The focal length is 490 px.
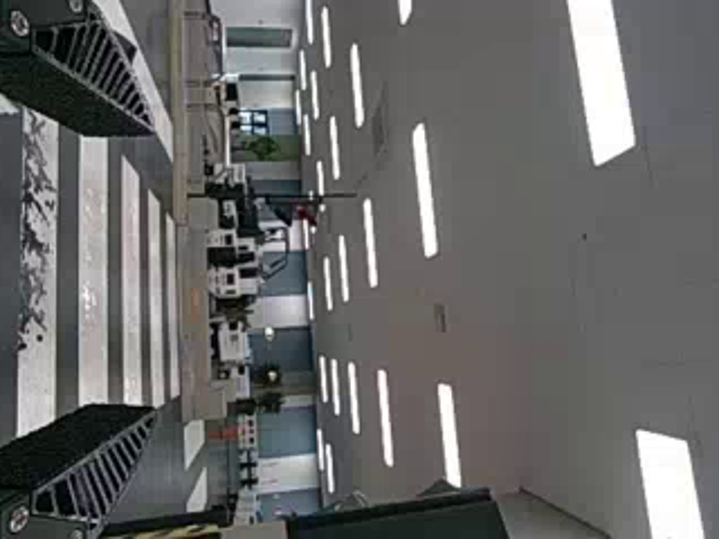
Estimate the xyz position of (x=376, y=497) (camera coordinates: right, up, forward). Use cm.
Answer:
(23.8, -340.1, 728.4)

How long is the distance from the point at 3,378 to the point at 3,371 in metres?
0.029

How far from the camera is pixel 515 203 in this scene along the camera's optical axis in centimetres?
308.4

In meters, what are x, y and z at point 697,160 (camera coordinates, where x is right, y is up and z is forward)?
(1.210, 0.392, 1.805)

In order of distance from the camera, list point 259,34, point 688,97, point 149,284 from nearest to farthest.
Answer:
point 688,97, point 149,284, point 259,34

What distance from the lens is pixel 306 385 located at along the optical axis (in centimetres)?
1341.1

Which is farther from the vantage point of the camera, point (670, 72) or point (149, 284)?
point (149, 284)

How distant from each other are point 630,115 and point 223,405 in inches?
227.26

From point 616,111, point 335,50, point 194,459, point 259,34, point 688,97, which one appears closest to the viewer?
point 688,97

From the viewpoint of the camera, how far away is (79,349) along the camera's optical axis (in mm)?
2904

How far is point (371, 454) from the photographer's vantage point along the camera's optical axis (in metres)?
7.452

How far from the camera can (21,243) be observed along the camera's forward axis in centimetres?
222.7

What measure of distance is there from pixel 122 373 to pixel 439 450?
2886 mm

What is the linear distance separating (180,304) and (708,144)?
601.5cm

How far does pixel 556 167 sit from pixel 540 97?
0.431 meters

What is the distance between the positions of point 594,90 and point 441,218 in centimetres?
208.6

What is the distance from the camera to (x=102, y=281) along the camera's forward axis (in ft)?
11.070

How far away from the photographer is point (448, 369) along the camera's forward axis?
4328mm

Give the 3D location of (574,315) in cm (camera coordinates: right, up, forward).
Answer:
(109.8, -23.7, 256.8)

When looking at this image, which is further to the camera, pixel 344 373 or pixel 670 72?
pixel 344 373

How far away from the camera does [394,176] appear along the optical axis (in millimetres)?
5702

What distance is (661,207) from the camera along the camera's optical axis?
1977 mm

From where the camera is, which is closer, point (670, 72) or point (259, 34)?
point (670, 72)
